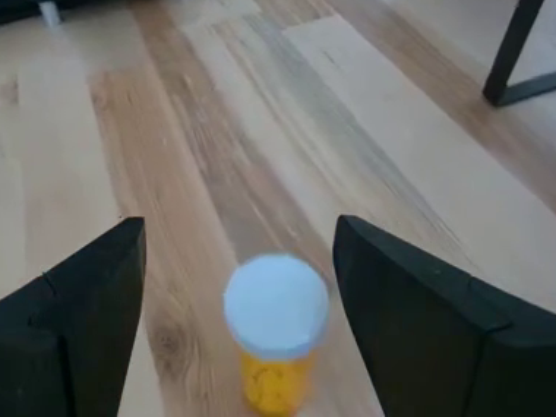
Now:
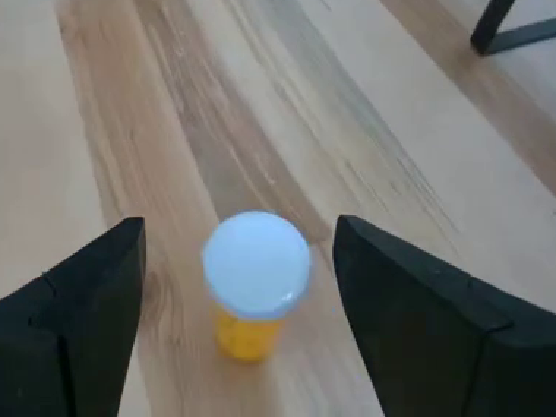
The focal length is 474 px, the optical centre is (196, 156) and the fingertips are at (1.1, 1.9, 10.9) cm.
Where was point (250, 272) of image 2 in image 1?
[269, 309]
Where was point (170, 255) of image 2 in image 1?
[195, 307]
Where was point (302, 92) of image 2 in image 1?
[320, 149]
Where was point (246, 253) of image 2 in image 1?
[264, 291]
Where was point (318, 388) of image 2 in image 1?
out of view
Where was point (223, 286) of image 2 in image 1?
[241, 323]
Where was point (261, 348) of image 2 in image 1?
[288, 401]
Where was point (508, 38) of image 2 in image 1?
[521, 90]
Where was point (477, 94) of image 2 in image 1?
[493, 143]
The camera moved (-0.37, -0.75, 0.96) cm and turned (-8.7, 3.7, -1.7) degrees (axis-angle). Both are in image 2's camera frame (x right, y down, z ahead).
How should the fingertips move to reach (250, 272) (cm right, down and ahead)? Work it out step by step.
Same point in image 1: (269, 309)
Lens distortion: small
With the camera's turn undone = (269, 309) rotated by (8.7, -3.7, 1.7) degrees = (233, 233)
Shift in y = 233 - 272 = -39 px
Pixels from centre = 233 - 156 = 77 px
Depth = (focal length * move down - pixels from centre * move ahead) / shift = (474 * (-0.75) - 77 * 0.96) / (-39) = (-355.5 - 73.92) / (-39) = -429.42 / (-39) = 11.0 cm
Right of the camera = (x - centre x) * depth / focal length = (250 - 196) * 11.0 / 474 = 1.3 cm
Down from the camera = (y - centre y) * depth / focal length = (272 - 156) * 11.0 / 474 = 2.7 cm
From the fingertips = (right, down, depth) - fingertips = (1.3, 2.7, 11.0) - (1.1, 1.9, 10.9) = (0.2, 0.8, 0.1) cm
Between the fingers? yes
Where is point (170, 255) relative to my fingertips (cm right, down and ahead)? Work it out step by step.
Same point in image 1: (195, 307)
Lens distortion: small
With the camera's turn undone = (195, 307) rotated by (8.7, -3.7, 1.7) degrees = (162, 231)
Shift in y = 231 - 255 = -24 px
Pixels from centre = 231 - 156 = 75 px
Depth = (focal length * move down - pixels from centre * move ahead) / shift = (474 * (-0.75) - 75 * 0.96) / (-24) = (-355.5 - 72) / (-24) = -427.5 / (-24) = 17.8 cm
Right of the camera = (x - centre x) * depth / focal length = (170 - 196) * 17.8 / 474 = -1.0 cm
Down from the camera = (y - centre y) * depth / focal length = (255 - 156) * 17.8 / 474 = 3.7 cm
From the fingertips = (right, down, depth) - fingertips = (-1.0, 3.7, 17.8) - (1.1, 1.9, 10.9) = (-2.1, 1.8, 6.9) cm
Between the fingers? no
